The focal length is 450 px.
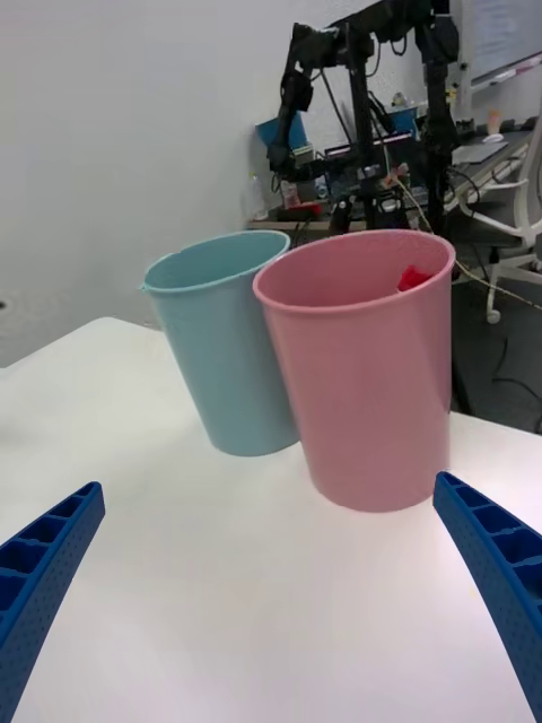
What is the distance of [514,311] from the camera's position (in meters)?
2.185

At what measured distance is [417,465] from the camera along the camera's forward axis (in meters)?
0.391

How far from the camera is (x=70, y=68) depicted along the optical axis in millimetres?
1331

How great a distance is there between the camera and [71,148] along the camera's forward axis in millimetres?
1383

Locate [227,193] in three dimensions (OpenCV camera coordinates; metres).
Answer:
(-0.167, -0.725, 1.874)

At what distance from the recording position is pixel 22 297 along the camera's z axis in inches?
53.87

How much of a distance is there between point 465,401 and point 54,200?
55.41 inches

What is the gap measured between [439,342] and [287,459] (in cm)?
23.6

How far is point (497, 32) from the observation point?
2887mm

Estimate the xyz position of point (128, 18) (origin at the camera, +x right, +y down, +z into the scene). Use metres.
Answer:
(-0.453, -1.131, 1.428)

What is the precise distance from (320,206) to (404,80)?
147.2 centimetres

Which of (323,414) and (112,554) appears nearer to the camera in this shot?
(323,414)

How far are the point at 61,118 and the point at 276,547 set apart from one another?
145.8cm

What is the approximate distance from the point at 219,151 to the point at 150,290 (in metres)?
1.585

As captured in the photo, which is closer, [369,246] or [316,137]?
[369,246]

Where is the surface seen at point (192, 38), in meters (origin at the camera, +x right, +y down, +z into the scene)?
(-0.274, -1.200, 1.610)

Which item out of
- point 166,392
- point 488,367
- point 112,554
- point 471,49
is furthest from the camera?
point 471,49

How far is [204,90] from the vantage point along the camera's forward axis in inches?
66.67

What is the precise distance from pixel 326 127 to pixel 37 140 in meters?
1.436

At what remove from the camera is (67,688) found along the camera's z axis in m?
0.345

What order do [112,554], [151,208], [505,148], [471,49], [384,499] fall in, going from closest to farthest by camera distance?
[384,499] < [112,554] < [151,208] < [505,148] < [471,49]

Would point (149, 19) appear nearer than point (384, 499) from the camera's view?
No

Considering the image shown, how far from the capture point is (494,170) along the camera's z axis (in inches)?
85.24
